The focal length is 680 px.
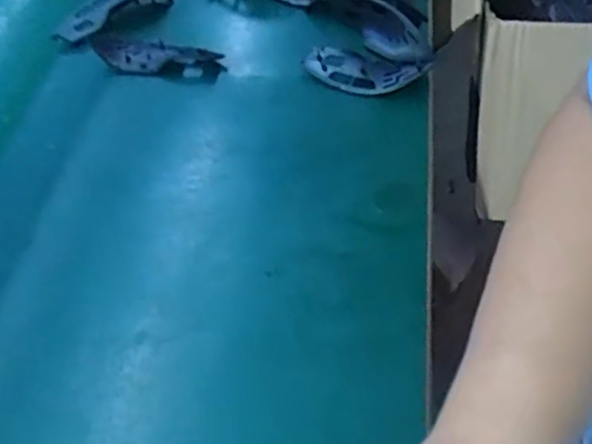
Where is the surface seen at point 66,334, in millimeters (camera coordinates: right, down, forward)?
(-130, 64, 389)

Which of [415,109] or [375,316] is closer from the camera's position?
[375,316]

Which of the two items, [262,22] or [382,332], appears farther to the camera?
[262,22]

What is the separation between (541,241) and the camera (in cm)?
30.1

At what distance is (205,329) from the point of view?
1.268 ft

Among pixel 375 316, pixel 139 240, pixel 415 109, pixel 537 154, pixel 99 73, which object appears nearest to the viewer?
pixel 537 154

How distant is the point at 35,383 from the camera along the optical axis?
0.37m

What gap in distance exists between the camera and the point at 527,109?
0.56 metres

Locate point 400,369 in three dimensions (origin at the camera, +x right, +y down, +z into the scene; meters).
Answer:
(0.054, 0.076, 0.351)

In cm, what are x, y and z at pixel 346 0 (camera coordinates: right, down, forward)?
(4.0, -17.5, 53.7)

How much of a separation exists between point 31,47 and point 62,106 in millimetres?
90

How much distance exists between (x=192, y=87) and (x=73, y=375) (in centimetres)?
24.1

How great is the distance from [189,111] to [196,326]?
18.1 cm

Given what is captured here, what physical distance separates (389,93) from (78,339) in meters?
0.27

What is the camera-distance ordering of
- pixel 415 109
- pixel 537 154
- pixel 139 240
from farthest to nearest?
pixel 415 109 > pixel 139 240 > pixel 537 154

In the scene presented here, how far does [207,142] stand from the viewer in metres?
0.48

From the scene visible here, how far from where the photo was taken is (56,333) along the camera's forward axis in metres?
0.39

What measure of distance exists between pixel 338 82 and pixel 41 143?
22.0cm

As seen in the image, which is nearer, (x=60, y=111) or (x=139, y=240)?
(x=139, y=240)

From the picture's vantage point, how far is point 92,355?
380mm

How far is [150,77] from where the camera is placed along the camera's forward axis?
53.0 centimetres

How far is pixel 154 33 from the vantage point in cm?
55.9

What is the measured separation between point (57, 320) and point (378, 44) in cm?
31.1
